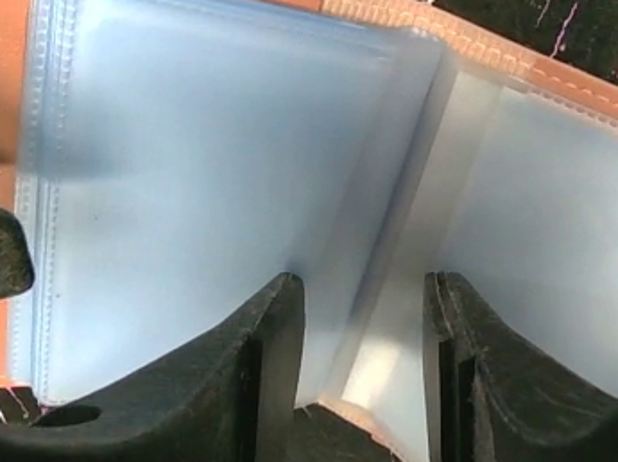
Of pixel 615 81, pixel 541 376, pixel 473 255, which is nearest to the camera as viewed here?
pixel 541 376

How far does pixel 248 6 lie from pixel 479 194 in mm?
55

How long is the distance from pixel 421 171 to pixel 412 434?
0.068 m

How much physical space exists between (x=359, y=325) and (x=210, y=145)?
0.183 feet

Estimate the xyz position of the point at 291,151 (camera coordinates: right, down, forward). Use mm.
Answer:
(-3, -15, 135)

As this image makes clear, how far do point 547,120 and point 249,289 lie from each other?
70mm

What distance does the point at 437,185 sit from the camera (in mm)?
138

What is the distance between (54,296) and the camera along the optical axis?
149 mm

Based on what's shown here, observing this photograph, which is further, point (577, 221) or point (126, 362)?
point (126, 362)

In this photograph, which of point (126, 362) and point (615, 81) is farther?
point (126, 362)

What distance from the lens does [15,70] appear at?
0.407 ft

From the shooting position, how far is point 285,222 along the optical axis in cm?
14.4

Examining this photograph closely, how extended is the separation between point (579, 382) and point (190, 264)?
0.280 feet

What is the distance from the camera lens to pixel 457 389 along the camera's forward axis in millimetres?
91

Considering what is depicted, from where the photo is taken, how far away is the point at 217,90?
12.7 cm

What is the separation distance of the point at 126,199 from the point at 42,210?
1.6 centimetres

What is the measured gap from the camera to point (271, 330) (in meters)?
0.110

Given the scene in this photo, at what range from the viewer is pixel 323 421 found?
18.8cm

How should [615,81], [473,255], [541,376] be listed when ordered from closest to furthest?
[541,376] < [615,81] < [473,255]

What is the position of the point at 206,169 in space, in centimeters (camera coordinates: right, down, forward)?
(-1.9, -1.2, 13.5)

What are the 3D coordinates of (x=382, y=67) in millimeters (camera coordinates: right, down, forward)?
(14, -30, 128)

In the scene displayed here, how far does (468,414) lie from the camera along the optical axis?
83mm

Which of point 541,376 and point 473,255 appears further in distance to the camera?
point 473,255
